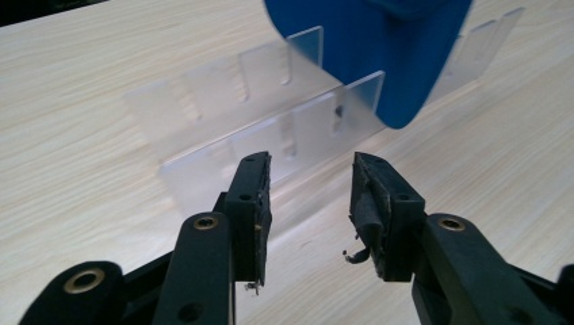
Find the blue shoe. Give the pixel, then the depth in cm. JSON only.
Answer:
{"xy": [379, 54], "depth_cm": 18.4}

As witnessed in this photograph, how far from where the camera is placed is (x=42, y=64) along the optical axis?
0.303 metres

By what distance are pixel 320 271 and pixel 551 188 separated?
179 millimetres

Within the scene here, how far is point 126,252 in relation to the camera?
184 millimetres

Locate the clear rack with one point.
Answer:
(271, 115)

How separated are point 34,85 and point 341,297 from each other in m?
0.334

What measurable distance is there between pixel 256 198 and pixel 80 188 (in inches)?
7.72

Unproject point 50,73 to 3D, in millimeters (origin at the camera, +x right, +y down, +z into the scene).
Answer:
(-238, -90, 293)

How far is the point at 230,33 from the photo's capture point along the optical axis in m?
0.338

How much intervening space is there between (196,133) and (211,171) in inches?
2.83

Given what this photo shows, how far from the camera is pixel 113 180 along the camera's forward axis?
8.51 inches

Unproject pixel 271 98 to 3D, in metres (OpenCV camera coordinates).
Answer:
(-0.013, -0.052, 0.236)

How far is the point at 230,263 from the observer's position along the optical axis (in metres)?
0.062

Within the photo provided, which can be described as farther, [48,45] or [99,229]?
[48,45]

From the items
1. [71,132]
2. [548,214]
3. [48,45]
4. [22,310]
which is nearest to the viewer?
[22,310]

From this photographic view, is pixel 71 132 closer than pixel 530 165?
No

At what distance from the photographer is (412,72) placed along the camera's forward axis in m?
0.163

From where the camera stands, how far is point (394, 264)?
0.080 meters

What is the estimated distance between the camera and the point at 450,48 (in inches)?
5.39
